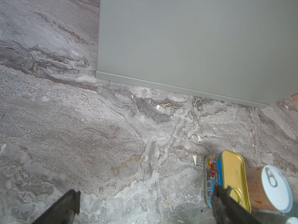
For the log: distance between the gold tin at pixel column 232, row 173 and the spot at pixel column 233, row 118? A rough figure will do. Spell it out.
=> One hundred eighty-seven millimetres
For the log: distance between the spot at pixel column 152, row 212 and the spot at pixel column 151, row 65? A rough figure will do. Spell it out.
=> Two hundred forty-two millimetres
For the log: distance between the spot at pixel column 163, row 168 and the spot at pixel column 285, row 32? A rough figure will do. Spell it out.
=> Two hundred eighty-nine millimetres
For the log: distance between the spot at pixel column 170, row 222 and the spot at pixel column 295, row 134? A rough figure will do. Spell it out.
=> Five hundred forty-one millimetres
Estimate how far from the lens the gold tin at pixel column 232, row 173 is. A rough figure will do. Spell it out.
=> Two hundred fifty millimetres
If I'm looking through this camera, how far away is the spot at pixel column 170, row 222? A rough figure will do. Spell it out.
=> Two hundred twenty-two millimetres
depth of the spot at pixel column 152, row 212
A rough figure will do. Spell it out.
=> Two hundred eighteen millimetres
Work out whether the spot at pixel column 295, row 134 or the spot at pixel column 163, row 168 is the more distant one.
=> The spot at pixel column 295, row 134
